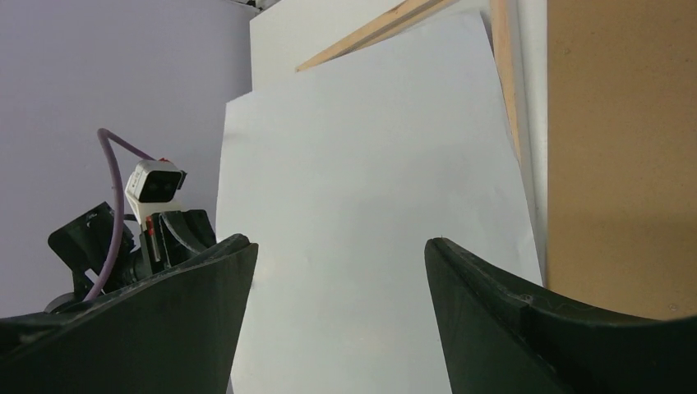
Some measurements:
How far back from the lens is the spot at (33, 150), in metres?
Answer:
0.534 m
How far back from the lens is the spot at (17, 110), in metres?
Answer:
0.520 m
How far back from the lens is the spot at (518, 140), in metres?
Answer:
0.322 m
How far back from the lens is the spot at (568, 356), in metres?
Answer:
0.055 m
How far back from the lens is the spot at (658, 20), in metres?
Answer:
0.246 m
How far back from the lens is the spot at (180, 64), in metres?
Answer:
0.658 m
